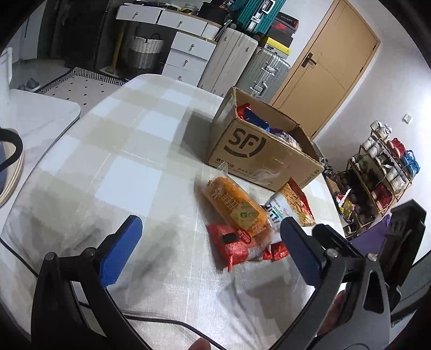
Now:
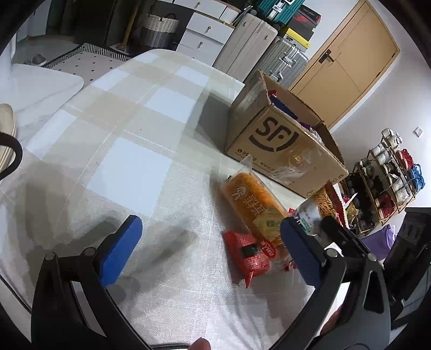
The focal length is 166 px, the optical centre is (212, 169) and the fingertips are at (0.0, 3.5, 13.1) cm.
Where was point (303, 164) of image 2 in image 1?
[276, 165]
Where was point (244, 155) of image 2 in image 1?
[221, 163]
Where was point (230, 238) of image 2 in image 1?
[213, 229]
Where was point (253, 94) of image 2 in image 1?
[227, 110]
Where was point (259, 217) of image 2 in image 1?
[234, 211]
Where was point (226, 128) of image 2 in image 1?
[208, 142]
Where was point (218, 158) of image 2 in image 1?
[200, 168]
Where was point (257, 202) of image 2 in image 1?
[231, 198]
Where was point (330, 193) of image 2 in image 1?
[293, 186]
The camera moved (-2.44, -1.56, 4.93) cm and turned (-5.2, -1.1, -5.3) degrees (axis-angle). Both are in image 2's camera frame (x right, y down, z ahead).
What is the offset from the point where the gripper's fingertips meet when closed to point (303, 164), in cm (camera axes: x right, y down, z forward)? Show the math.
Same point in image 1: (276, 165)
Lens distortion: too large to triangulate
Estimated depth: about 25.6 cm
Right of the camera: about 15.7 cm
Down from the camera: about -1.0 cm
From the fingertips = (right, down, depth) - fingertips = (15.7, -1.0, 25.6) - (0.0, 3.5, 13.1) = (15.7, -4.5, 12.5) cm
Between the fingers? no
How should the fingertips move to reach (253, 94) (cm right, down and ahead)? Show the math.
Same point in image 1: (227, 110)
Lens distortion: too large to triangulate
Estimated depth: about 26.8 cm
Right of the camera: about 7.4 cm
Down from the camera: about -13.4 cm
From the fingertips = (right, down, depth) - fingertips = (7.4, -13.4, 26.8) - (0.0, 3.5, 13.1) = (7.4, -16.9, 13.7) cm
Between the fingers? no
